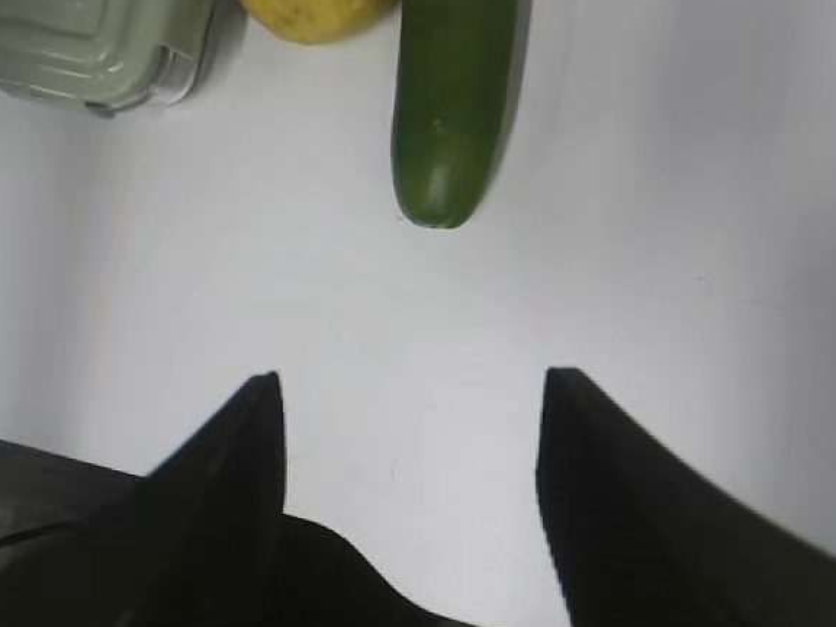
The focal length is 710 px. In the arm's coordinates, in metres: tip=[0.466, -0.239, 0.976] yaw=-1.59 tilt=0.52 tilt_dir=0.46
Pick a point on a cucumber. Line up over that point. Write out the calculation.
Cucumber: pixel (453, 79)
Going straight down, the gripper lands at: (514, 343)
Offset right in the image ≈ -0.018 m
Offset up in the image ≈ 0.103 m
Image right, in the arm's axes = (cos(yaw), sin(yaw)) = (cos(-1.59), sin(-1.59)) = (-0.019, -1.000)
Image up, in the arm's axes = (-sin(yaw), cos(yaw)) = (1.000, -0.019)
Move = offset right × image right + offset up × image up = -0.018 × (-0.019, -1.000) + 0.103 × (1.000, -0.019) = (0.103, 0.016) m
New position = tip + move = (0.466, -0.239) + (0.103, 0.016) = (0.569, -0.223) m
Distance to move = √(0.103² + 0.016²) = 0.104 m
Lined up before moving (within 0.02 m)? 0.104 ≥ 0.02, so no
